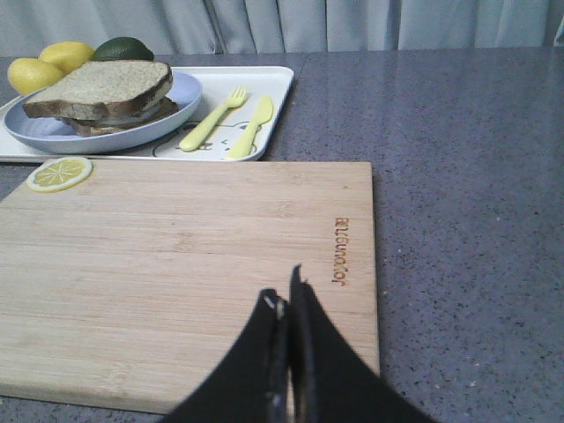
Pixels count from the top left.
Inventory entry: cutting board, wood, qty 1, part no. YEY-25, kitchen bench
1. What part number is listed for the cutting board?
YEY-25
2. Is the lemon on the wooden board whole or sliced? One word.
Sliced
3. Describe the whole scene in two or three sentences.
A light wooden board sits on a dark speckled counter, mostly bare except for a lemon slice at its far left corner. Behind it, a white tray holds a light blue plate with a sandwich, some yellow and dark green fruit, and two pale yellow-green utensils. The dark gripper tip pokes in from the bottom of the frame.
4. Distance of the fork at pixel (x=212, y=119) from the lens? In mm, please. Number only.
512
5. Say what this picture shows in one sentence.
A wrist-camera view of a wooden cutting board with a lemon slice on a dark speckled countertop, with a sandwich on a plate and yellow-green plastic utensils on a white tray behind it.
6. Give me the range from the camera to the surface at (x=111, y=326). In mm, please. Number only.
271
